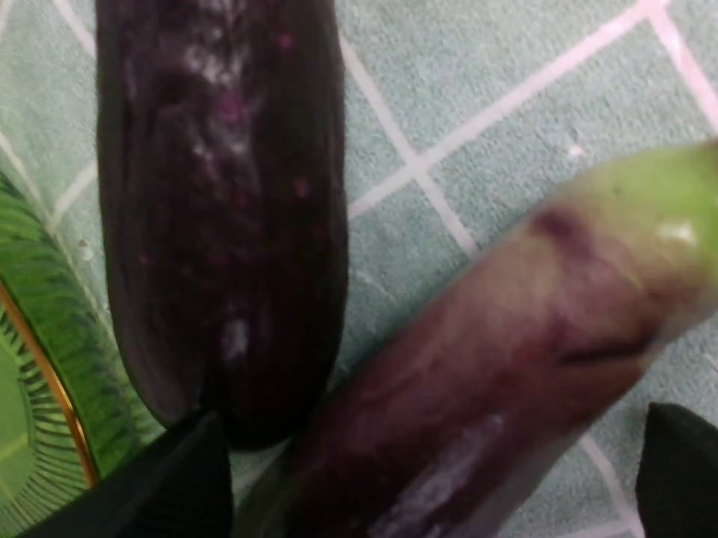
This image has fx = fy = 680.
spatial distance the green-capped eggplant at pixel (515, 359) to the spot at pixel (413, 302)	4 cm
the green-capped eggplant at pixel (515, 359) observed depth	10 cm
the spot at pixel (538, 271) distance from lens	10 cm
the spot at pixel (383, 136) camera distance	13 cm
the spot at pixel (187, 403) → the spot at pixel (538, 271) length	7 cm
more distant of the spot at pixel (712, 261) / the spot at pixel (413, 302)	the spot at pixel (413, 302)
